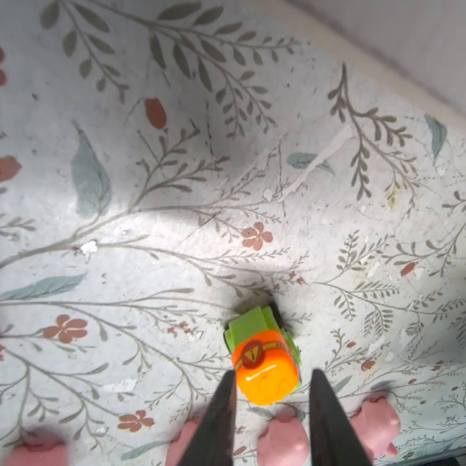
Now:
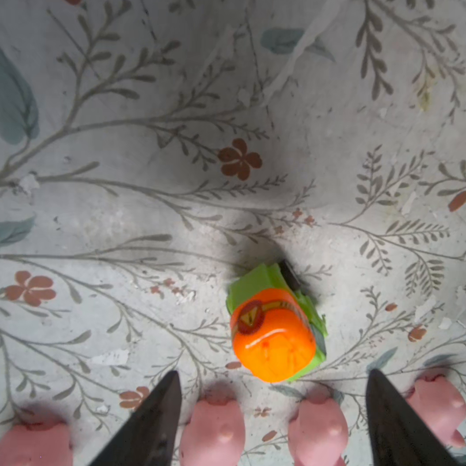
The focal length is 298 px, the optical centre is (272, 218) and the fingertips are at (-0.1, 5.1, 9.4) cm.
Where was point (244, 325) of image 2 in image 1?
[248, 361]
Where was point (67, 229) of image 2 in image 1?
[111, 283]
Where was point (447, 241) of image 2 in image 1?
[397, 296]
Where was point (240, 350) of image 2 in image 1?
[241, 380]
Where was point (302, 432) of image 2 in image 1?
[272, 446]
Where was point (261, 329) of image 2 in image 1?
[262, 365]
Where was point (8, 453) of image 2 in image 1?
out of view
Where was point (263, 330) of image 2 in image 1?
[264, 365]
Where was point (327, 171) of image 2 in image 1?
[319, 246]
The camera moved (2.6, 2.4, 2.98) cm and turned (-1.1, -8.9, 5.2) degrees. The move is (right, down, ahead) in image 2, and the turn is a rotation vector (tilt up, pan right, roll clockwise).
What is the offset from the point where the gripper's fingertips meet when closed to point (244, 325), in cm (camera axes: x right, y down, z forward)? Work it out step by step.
Same point in image 1: (248, 361)
Lens distortion: small
Without the rotation = (248, 361) rotated by (1.1, 8.9, -5.2) degrees = (307, 354)
Parallax in x = 307 - 244 = 63 px
Pixels from centre = 307 - 272 = 35 px
Depth = (focal length · move right - pixels from centre · move ahead) / parallax = (298 · 2.6 - 35 · 2.98) / 63 = (774.8 - 104.3) / 63 = 670.5 / 63 = 10.6 cm
Right of the camera ≈ -1.0 cm
Down from the camera ≈ 3.6 cm
From the fingertips = (right, down, depth) - fingertips = (-1.0, 3.6, 10.6) - (-0.1, 5.1, 9.4) = (-0.9, -1.5, 1.2) cm
Between the fingers? no
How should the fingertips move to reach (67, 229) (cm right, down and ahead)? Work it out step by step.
Same point in image 1: (111, 283)
Lens distortion: small
Without the rotation = (111, 283) rotated by (1.1, 8.9, -5.2) degrees = (173, 284)
Parallax in x = 173 - 67 = 106 px
Pixels from centre = 173 - 272 = -99 px
Depth = (focal length · move right - pixels from centre · move ahead) / parallax = (298 · 2.6 - (-99) · 2.98) / 106 = (774.8 - (-295.02)) / 106 = 1069.82 / 106 = 10.1 cm
Right of the camera = (x - centre x) · depth / focal length = (67 - 272) · 10.1 / 298 = -6.9 cm
Down from the camera = (y - centre y) · depth / focal length = (229 - 218) · 10.1 / 298 = 0.4 cm
From the fingertips = (right, down, depth) - fingertips = (-6.9, 0.4, 10.1) - (-0.1, 5.1, 9.4) = (-6.8, -4.7, 0.7) cm
Between the fingers? no
